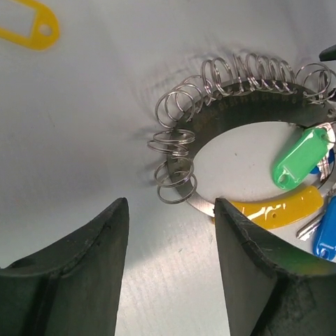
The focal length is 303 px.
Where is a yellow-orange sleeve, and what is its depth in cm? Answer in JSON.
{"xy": [279, 210], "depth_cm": 19.3}
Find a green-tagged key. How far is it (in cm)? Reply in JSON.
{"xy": [300, 157], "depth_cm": 19.6}
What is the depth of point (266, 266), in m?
0.070
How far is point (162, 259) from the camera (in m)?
0.172
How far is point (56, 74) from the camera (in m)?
0.150
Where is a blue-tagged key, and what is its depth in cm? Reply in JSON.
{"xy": [332, 225], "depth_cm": 21.0}
